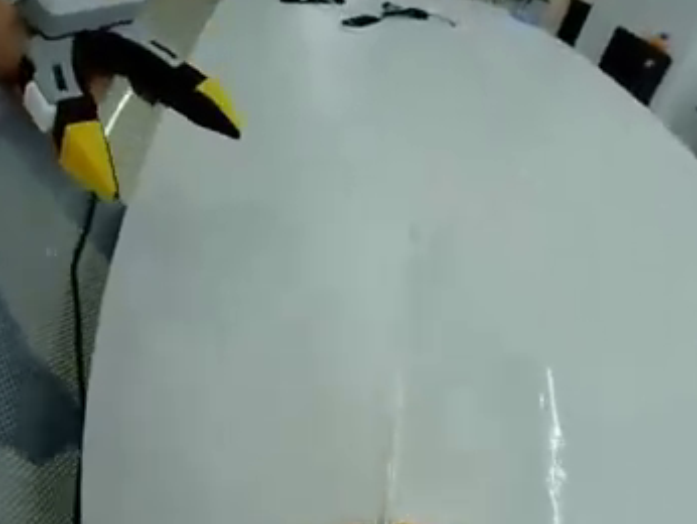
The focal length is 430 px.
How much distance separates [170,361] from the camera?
0.255 m

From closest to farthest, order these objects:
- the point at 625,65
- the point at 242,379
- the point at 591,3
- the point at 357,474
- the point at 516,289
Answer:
the point at 357,474, the point at 242,379, the point at 516,289, the point at 625,65, the point at 591,3

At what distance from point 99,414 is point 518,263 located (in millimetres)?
362

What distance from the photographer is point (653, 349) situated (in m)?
0.332

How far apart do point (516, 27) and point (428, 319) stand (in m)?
1.367

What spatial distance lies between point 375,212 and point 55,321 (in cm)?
28.0

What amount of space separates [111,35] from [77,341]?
211 mm

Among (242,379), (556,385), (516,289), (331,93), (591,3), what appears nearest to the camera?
(242,379)

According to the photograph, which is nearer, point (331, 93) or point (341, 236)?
point (341, 236)

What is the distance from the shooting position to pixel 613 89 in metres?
0.993

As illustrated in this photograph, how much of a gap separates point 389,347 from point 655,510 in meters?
0.251

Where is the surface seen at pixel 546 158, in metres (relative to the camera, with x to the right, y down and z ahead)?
(0.271, -0.153, 0.537)

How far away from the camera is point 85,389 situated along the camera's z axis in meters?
0.235

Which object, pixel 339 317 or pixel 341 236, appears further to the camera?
pixel 341 236

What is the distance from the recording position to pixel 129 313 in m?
0.274

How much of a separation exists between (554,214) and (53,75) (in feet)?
1.591

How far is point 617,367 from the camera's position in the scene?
0.311m

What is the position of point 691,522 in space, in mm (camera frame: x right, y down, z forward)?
(282, 203, 212)

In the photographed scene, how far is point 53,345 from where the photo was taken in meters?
0.233

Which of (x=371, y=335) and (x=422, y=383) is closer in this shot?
(x=422, y=383)

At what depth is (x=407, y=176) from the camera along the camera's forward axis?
43.4 cm

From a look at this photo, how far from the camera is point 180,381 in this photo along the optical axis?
0.247m

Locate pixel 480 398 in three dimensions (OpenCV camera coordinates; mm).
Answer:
(91, 93, 273)
